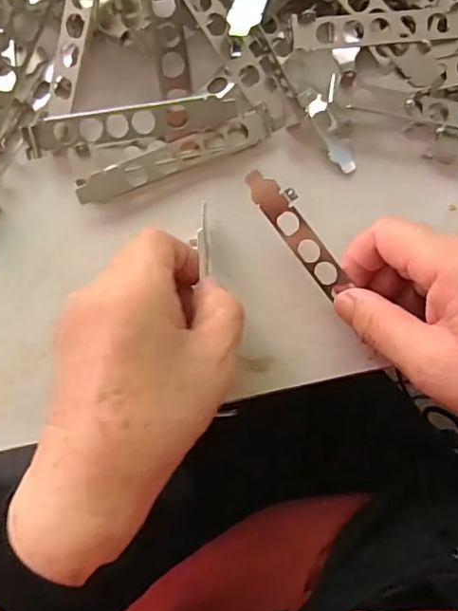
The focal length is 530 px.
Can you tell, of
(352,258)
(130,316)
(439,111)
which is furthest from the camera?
(439,111)

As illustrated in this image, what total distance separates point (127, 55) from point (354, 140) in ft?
0.493

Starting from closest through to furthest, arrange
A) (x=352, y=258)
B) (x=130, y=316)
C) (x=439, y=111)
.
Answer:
(x=130, y=316), (x=352, y=258), (x=439, y=111)

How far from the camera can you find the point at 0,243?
1.039 ft

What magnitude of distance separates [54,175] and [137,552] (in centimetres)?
24.4

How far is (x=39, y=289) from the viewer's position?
1.036 ft

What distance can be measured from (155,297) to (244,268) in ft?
0.317

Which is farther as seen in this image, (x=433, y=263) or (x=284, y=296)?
(x=284, y=296)

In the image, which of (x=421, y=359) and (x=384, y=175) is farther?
(x=384, y=175)

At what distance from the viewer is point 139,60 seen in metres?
0.321

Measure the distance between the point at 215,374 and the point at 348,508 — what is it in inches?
6.93

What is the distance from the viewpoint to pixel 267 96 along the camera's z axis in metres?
0.317

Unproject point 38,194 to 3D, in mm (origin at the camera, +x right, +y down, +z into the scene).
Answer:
(-114, -67, 319)

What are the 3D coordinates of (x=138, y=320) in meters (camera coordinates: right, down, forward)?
(-0.037, 0.005, 0.223)

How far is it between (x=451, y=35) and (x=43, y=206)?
0.860 ft

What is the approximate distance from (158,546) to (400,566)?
15.4cm

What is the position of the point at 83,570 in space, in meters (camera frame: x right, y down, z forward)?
(-0.057, 0.105, 0.221)

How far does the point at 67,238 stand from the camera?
0.317 m

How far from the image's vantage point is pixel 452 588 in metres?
0.299

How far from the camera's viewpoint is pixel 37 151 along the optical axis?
0.308 meters

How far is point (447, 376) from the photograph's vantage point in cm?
23.0

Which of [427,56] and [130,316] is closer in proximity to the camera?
[130,316]

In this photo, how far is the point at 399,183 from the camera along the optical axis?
316 millimetres
